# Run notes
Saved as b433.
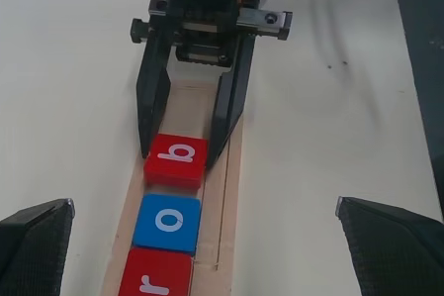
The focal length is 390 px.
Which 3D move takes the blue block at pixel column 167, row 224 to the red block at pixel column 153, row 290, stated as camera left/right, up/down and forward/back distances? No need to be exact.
left 1 centimetre, down 3 centimetres and back 2 centimetres
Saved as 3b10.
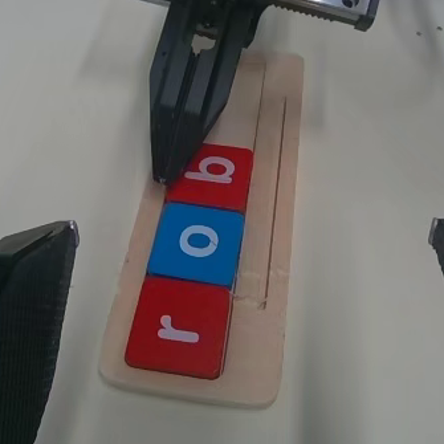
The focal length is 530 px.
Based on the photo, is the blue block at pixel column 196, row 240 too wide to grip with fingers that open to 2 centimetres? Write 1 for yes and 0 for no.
1
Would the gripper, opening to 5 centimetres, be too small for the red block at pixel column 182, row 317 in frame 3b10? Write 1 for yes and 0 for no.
0
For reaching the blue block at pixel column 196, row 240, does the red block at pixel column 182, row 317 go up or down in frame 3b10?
up
